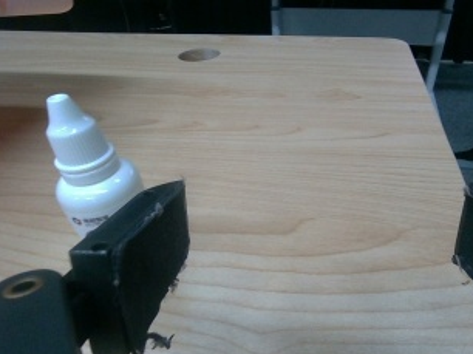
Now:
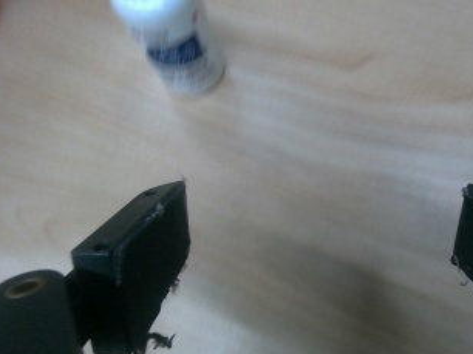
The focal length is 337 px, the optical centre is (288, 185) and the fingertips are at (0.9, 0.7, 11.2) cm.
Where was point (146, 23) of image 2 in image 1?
[87, 211]
